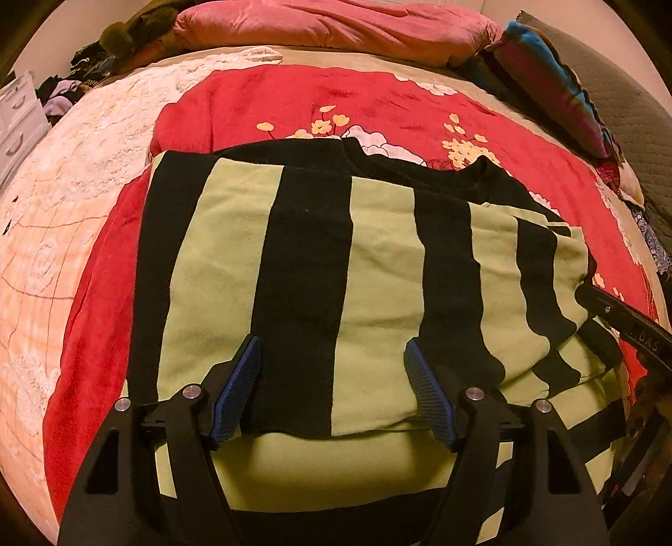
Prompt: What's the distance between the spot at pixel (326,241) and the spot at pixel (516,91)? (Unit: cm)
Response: 76.0 cm

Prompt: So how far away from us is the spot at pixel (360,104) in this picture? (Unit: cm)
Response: 24.9 cm

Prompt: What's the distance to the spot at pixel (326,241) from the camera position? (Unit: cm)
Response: 13.3 cm

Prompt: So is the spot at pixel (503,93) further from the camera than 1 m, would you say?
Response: no

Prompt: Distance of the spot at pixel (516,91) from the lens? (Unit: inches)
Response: 16.8 in

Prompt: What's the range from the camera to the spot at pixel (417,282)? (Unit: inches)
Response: 5.4 in

